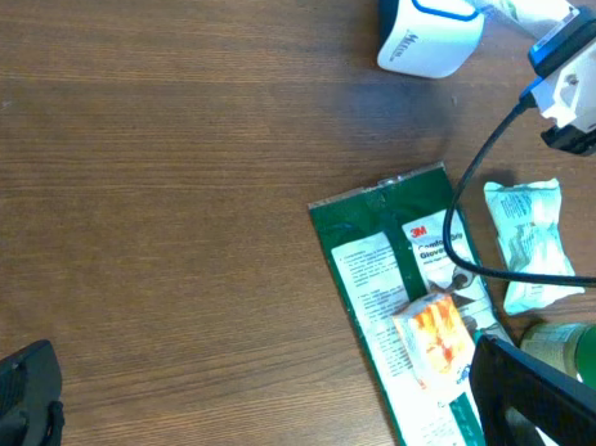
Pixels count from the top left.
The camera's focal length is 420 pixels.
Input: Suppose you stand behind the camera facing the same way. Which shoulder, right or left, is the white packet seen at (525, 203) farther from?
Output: Left.
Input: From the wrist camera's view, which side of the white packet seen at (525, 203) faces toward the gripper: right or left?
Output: Left.
